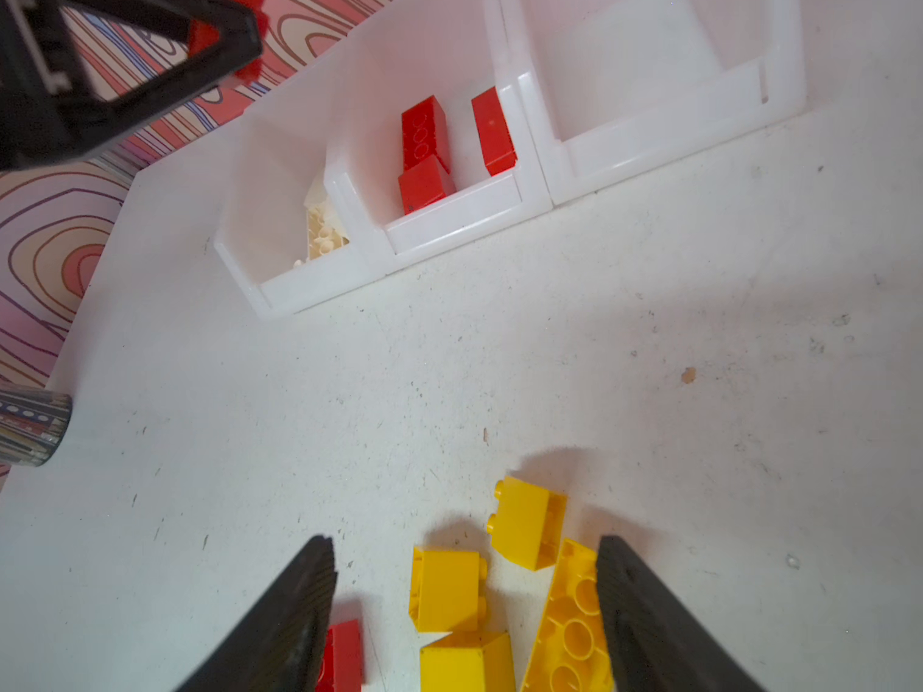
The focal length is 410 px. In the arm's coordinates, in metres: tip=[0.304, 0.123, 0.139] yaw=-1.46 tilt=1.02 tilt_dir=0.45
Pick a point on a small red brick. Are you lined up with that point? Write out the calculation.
Small red brick: pixel (423, 122)
Where the gripper would land if it went straight down: (569, 551)
Gap right in the image ≈ -0.076 m
Gap up in the image ≈ 0.283 m
Image right, in the arm's axes = (cos(yaw), sin(yaw)) = (cos(-1.46), sin(-1.46)) = (0.111, -0.994)
Image up, in the arm's axes = (-sin(yaw), cos(yaw)) = (0.994, 0.111)
Move = gap right × image right + gap up × image up = -0.076 × (0.111, -0.994) + 0.283 × (0.994, 0.111) = (0.273, 0.107) m
Goal = tip + move = (0.304, 0.123) + (0.273, 0.107) = (0.577, 0.230) m
Length of the move = √(0.273² + 0.107²) = 0.293 m
Lined up (within 0.02 m)? 0.293 ≥ 0.02, so no
